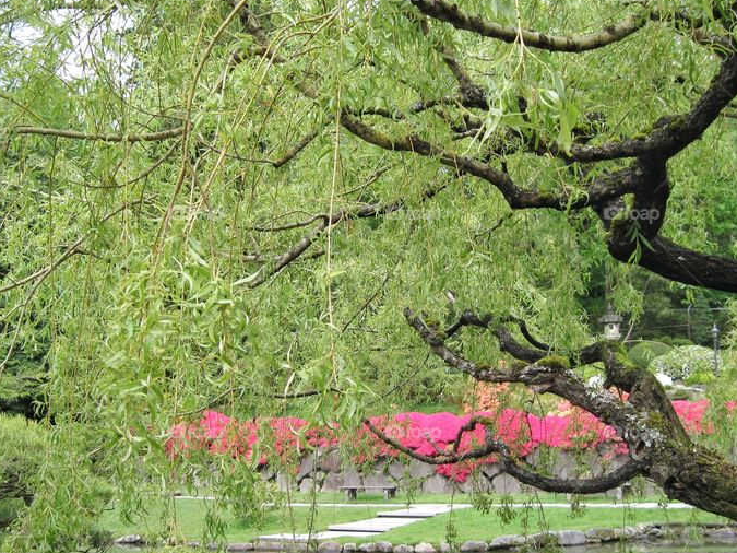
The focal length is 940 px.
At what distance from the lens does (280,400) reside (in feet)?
9.27

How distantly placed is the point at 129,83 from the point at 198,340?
1119 millimetres

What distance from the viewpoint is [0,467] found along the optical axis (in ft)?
10.5

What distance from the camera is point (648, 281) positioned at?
523 inches

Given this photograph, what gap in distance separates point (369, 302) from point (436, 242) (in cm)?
86

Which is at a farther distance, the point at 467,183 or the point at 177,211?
the point at 467,183

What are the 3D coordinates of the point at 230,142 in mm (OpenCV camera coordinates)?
(-209, -203, 1430)

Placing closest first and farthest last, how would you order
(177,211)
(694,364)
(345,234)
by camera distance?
(177,211)
(345,234)
(694,364)

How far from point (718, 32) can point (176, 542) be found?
194 cm

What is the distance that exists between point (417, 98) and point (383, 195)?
0.47 metres

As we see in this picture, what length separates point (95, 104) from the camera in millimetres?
1969

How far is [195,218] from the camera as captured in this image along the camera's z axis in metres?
1.28

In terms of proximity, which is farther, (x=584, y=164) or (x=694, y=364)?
(x=694, y=364)

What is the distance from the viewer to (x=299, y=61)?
86.2 inches

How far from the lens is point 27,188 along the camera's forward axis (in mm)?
2450

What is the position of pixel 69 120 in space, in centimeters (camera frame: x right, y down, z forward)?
(-68, -35, 214)

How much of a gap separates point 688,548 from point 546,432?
575cm

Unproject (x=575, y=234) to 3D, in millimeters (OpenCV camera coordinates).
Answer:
(687, -139, 3082)

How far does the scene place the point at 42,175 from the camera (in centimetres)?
286

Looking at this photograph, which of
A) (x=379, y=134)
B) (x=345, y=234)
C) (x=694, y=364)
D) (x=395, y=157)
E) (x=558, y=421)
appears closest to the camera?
(x=345, y=234)

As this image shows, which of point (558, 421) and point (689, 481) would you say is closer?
point (689, 481)

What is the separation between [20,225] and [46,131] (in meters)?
0.63

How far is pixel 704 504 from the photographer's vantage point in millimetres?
2441
